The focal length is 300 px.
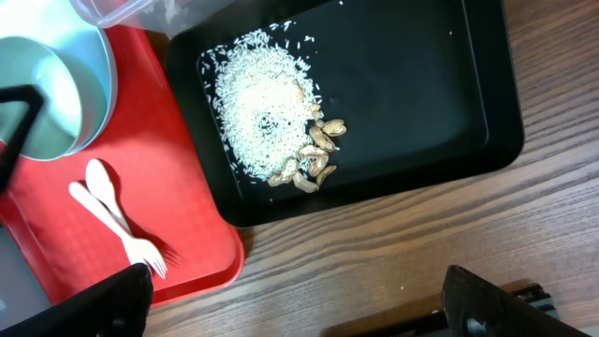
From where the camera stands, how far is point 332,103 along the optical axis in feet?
0.942

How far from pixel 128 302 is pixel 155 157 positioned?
0.282 metres

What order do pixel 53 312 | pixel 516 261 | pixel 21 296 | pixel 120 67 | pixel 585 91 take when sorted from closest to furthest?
pixel 53 312 → pixel 585 91 → pixel 516 261 → pixel 120 67 → pixel 21 296

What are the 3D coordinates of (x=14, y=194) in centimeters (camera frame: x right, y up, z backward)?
(-36.5, -3.4, -38.9)

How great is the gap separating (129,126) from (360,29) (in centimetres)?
26.2

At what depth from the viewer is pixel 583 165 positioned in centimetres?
26.4

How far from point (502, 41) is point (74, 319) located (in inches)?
11.25

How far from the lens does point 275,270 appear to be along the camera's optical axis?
0.346 metres

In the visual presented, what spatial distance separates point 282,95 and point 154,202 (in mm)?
196

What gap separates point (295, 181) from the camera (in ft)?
1.011

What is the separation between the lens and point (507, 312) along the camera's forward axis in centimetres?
6.7

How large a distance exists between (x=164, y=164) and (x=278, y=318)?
0.736 ft

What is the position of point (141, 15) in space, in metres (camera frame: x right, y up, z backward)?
(-0.111, 0.109, -0.215)

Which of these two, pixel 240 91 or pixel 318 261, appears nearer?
pixel 240 91

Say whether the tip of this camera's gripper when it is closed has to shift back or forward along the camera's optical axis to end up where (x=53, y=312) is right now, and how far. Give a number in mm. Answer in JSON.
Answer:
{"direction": "back", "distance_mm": 32}

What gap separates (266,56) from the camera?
0.941 ft

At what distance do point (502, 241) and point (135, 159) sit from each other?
0.394 meters

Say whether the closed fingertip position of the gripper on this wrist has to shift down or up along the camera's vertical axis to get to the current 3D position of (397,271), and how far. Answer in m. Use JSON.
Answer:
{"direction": "down", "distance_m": 0.074}

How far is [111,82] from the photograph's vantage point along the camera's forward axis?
30.9 centimetres

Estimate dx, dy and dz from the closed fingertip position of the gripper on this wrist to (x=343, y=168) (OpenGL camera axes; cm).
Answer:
(4.6, 3.4, -20.6)

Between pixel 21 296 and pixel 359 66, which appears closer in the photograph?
pixel 359 66

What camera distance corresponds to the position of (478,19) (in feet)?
0.791

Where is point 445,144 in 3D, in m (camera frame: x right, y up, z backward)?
(0.138, 0.021, -0.278)

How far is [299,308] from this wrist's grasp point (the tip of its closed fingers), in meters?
0.288

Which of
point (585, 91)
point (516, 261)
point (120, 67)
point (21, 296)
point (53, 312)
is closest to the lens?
point (53, 312)

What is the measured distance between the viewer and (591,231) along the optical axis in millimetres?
276
